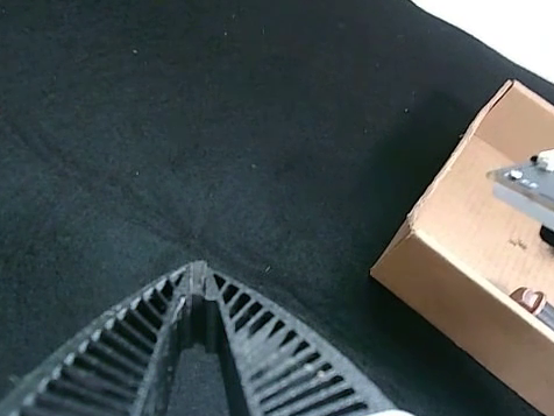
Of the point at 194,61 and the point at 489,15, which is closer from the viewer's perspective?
the point at 194,61

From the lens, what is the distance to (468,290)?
213 millimetres

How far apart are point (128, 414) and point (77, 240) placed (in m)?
0.14

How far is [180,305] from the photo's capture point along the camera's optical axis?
0.355ft

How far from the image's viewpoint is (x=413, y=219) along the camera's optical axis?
215mm

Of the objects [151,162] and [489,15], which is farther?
[489,15]

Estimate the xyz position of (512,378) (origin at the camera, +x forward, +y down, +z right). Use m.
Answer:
(0.228, 0.072, 0.100)

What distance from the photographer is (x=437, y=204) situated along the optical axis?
283mm

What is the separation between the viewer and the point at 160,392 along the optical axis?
0.298ft

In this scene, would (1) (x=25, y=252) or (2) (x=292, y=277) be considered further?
(2) (x=292, y=277)

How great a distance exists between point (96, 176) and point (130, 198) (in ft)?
0.06

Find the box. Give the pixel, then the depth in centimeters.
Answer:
[470, 286], 21.0 centimeters

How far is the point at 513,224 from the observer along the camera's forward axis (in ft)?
0.96

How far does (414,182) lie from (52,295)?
19.0cm

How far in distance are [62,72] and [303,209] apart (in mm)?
132

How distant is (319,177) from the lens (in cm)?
26.6

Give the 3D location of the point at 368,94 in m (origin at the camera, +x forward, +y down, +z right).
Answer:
(0.319, -0.068, 0.055)

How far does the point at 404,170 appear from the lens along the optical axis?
290mm
